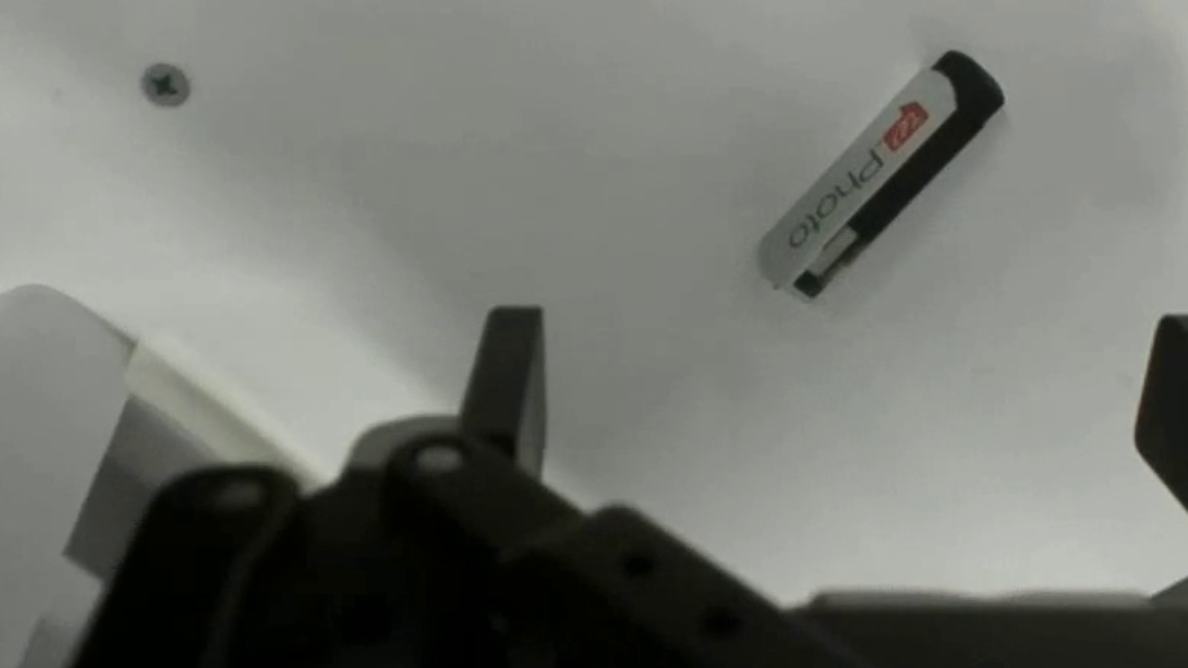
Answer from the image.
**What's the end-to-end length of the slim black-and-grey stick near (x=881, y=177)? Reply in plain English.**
Taking its longest dimension, the slim black-and-grey stick near (x=881, y=177) measures about 5.7 centimeters.

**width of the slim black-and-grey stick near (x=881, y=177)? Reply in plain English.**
Side to side, the width of the slim black-and-grey stick near (x=881, y=177) is about 1.6 centimeters.

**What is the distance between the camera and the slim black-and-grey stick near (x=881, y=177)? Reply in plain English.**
Seen from the camera, the slim black-and-grey stick near (x=881, y=177) lies at a depth of 21.2 centimeters.

